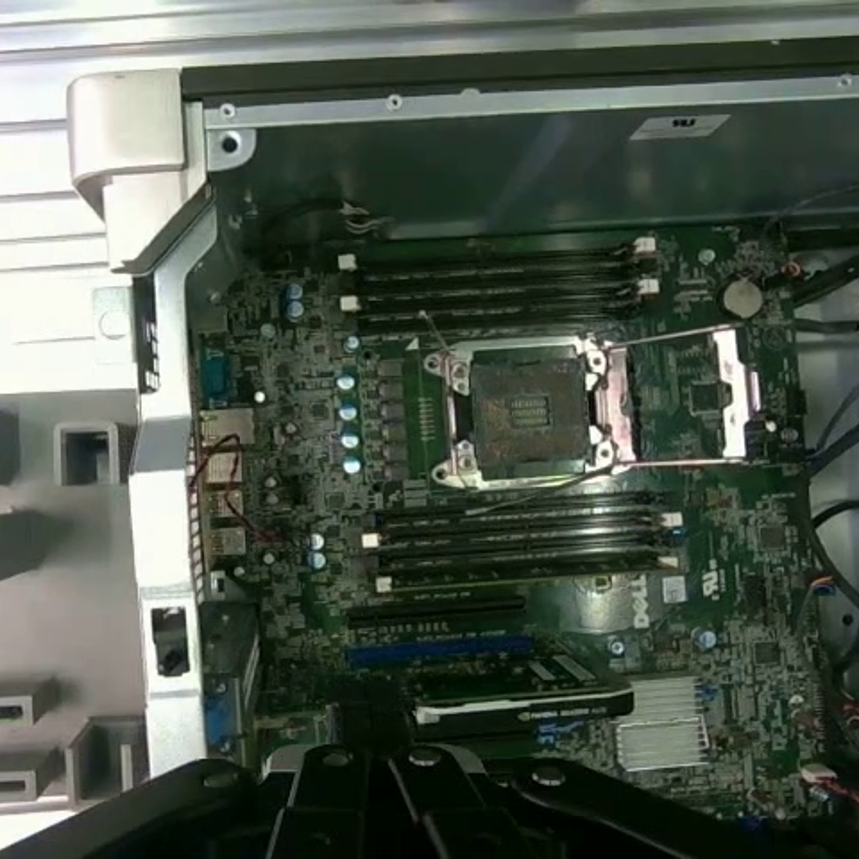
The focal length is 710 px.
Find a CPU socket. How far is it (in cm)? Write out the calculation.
Pixel: (537, 407)
Edges: (447, 418), (630, 403)
Size in the image = √((630 - 447)² + (418 - 403)²) = 184 px
Actual size ≈ 9.2 cm
Depth = focal length · actual size / size in the image = 710 · 9.2 / 184 = 35.5 cm
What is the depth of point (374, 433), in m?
0.357
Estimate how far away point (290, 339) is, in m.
0.359
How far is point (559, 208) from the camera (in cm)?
33.2
